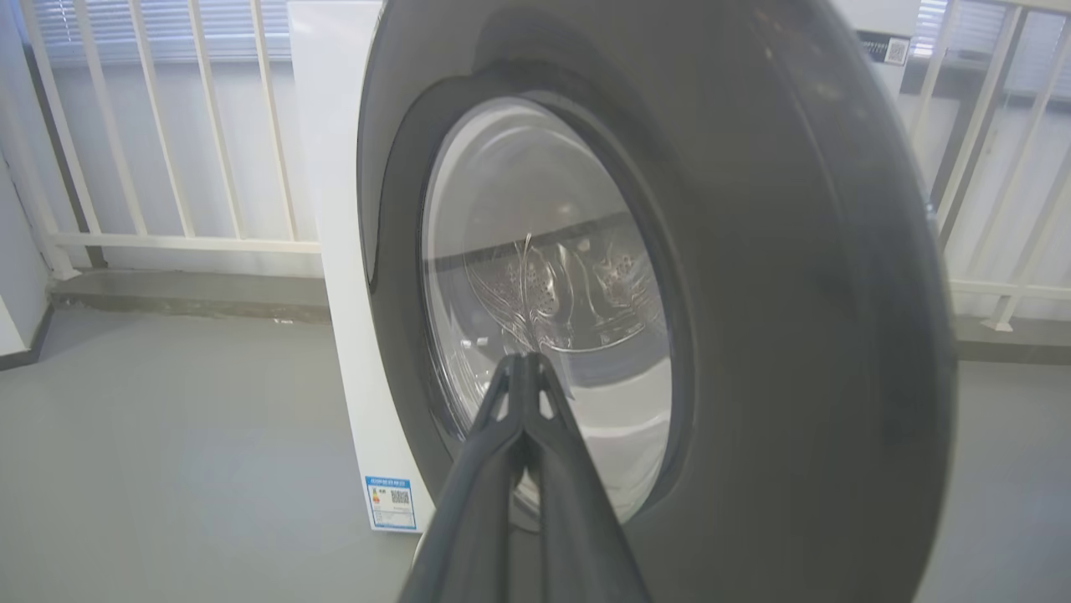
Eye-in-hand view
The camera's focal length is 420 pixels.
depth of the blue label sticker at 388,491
Approx. 58.8 centimetres

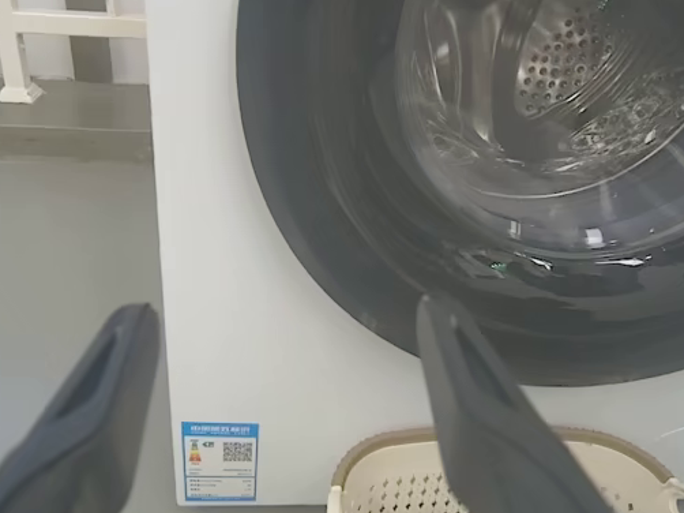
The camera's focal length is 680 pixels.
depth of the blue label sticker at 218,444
Approx. 57.0 centimetres

